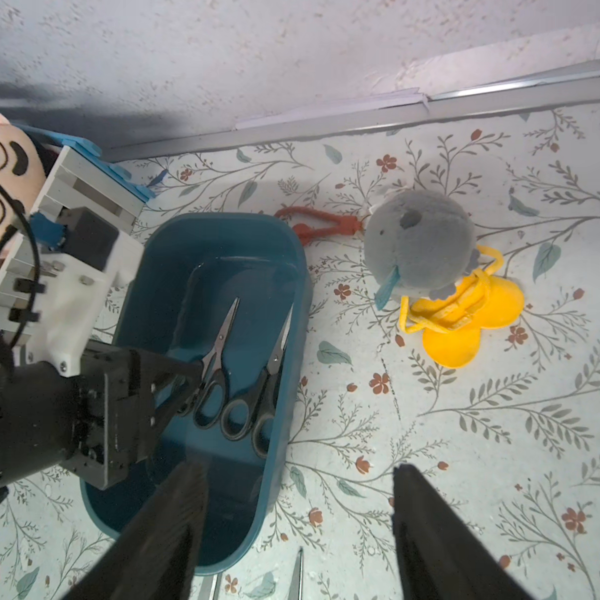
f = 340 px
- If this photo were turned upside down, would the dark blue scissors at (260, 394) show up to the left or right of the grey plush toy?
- Right.
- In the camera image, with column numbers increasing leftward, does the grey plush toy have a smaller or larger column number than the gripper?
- Smaller.
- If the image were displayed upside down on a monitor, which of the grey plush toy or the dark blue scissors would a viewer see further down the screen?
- The grey plush toy.
